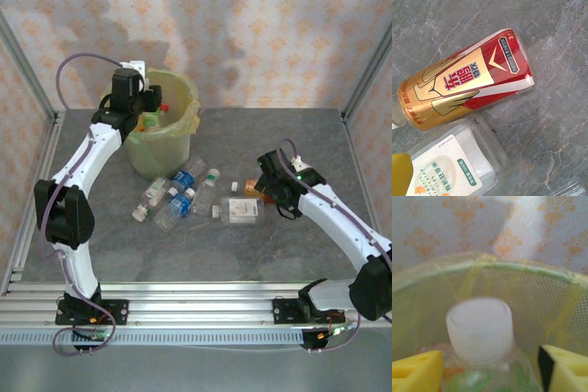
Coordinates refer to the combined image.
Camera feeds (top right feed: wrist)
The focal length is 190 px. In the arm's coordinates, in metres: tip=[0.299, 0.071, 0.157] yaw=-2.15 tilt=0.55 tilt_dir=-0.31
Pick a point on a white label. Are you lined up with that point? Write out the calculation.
White label: at (445, 170)
Where the gripper would land: (524, 129)
Gap right in the image ≈ -0.077 m
Gap up in the image ≈ -0.037 m
Image right, in the arm's axes = (cos(yaw), sin(yaw)) = (cos(-2.15), sin(-2.15)) = (-0.547, -0.837)
Image up, in the arm's axes = (-sin(yaw), cos(yaw)) = (0.837, -0.547)
Move = gap right × image right + gap up × image up = -0.077 × (-0.547, -0.837) + (-0.037) × (0.837, -0.547) = (0.011, 0.085) m
Goal = tip + move = (0.299, 0.071) + (0.011, 0.085) = (0.310, 0.156) m
Length of the move = √(0.011² + 0.085²) = 0.086 m
Lined up (within 0.02 m)? 0.086 ≥ 0.02, so no
